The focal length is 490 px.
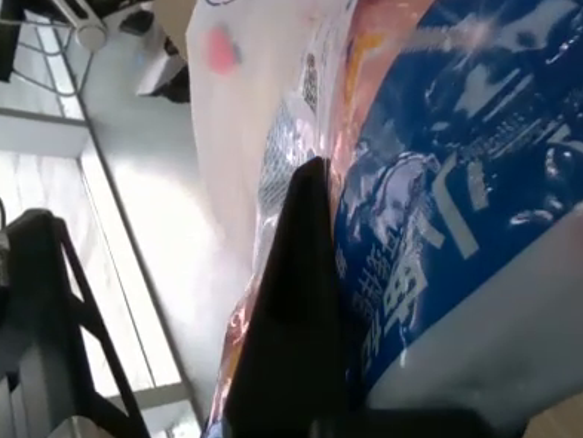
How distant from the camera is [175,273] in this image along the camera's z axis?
1972mm

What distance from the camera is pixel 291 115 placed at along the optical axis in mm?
144

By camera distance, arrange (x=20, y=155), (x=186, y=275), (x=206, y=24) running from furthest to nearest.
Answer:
(x=20, y=155)
(x=186, y=275)
(x=206, y=24)

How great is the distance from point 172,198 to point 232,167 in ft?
5.958

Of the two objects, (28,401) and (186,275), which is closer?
(28,401)

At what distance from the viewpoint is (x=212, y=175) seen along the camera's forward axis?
0.935 ft

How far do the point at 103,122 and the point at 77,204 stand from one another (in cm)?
46.6

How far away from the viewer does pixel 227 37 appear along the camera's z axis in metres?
0.255

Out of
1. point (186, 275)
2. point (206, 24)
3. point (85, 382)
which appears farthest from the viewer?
point (186, 275)

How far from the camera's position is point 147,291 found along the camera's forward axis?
2.123m

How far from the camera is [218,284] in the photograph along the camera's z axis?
5.779ft

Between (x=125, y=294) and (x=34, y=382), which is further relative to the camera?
(x=125, y=294)

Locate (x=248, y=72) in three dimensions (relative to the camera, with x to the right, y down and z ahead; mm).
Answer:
(-24, -82, 269)

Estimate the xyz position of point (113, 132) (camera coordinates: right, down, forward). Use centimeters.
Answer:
(-92.5, -44.9, 251.2)

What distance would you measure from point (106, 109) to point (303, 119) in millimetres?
2721

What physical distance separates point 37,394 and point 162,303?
169.7 cm

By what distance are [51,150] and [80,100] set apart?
1.353 feet

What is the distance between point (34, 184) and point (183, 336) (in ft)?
4.187

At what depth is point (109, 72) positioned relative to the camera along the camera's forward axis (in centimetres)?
262.8

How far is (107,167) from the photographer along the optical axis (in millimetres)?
2527

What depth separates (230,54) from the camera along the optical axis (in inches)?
10.32

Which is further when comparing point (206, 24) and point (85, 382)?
point (85, 382)

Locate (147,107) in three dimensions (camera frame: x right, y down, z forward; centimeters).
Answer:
(-67.4, -52.4, 226.3)
